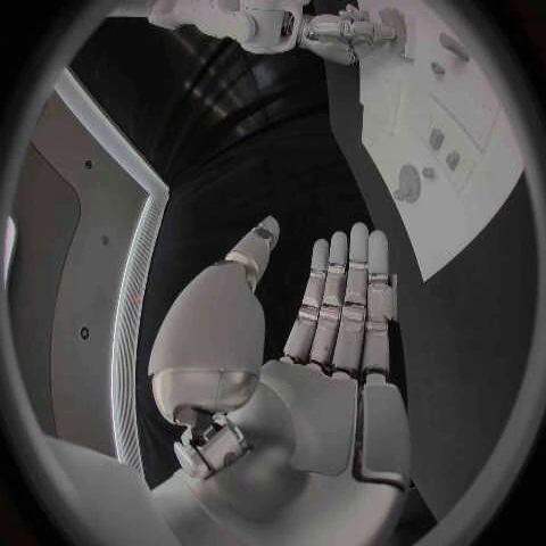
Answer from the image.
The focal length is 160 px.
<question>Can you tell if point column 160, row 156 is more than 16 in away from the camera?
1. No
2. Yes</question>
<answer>2</answer>
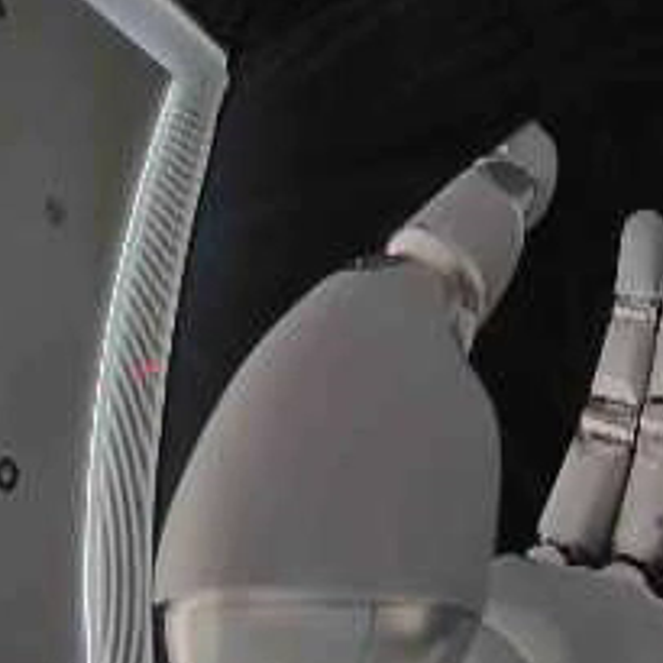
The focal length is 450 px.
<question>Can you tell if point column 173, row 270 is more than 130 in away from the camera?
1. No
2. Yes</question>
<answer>1</answer>
